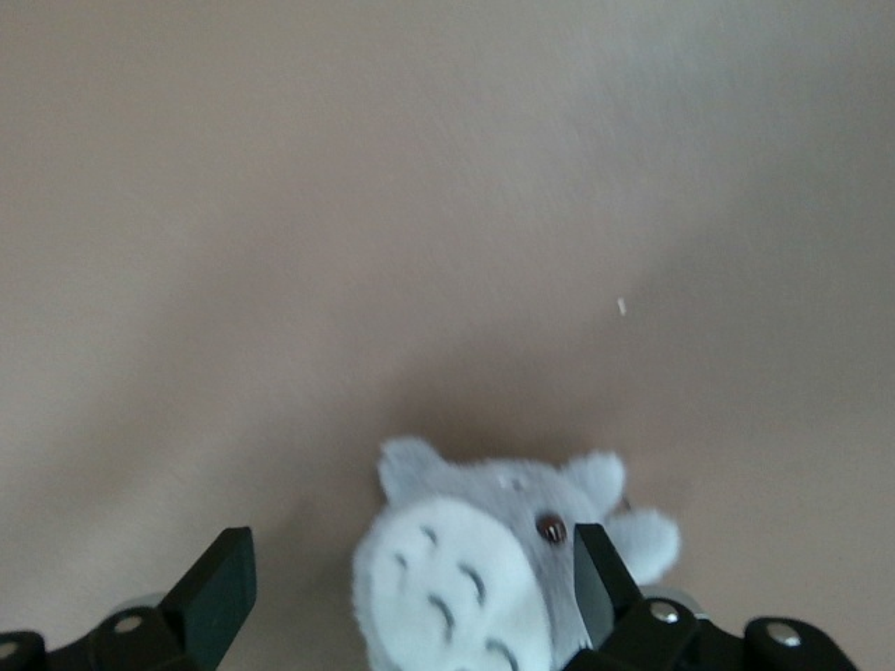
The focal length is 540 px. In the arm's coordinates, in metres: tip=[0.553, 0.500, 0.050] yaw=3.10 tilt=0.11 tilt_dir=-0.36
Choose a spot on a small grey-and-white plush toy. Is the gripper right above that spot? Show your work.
Small grey-and-white plush toy: at (464, 587)
Spot straight below the gripper: (415, 534)
Offset right in the image: about 0.015 m
Offset up in the image: about -0.009 m
Image right, in the arm's axes = (cos(yaw), sin(yaw)) = (cos(3.10), sin(3.10)) = (-0.999, 0.042)
Image up, in the arm's axes = (-sin(yaw), cos(yaw)) = (-0.042, -0.999)
Move = offset right * image right + offset up * image up = 0.015 * (-0.999, 0.042) + (-0.009) * (-0.042, -0.999) = (-0.015, 0.010) m
New position = tip + move = (0.553, 0.500) + (-0.015, 0.010) = (0.538, 0.510) m
Length of the move = sqrt((-0.015)^2 + 0.010^2) = 0.018 m
Lined up (within 0.02 m)? 0.018 < 0.02, so yes
